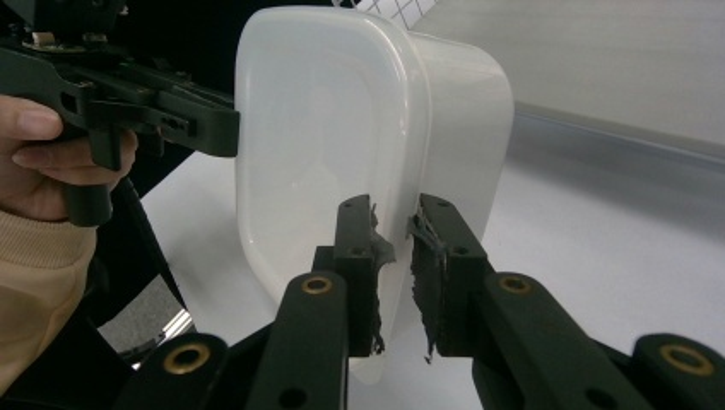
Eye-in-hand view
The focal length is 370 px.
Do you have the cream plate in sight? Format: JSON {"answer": false}
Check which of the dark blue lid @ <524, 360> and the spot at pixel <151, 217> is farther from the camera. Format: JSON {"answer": null}
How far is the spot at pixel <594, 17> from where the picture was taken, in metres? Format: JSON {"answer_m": 0.289}
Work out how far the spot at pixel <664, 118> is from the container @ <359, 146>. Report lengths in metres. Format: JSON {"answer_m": 0.204}
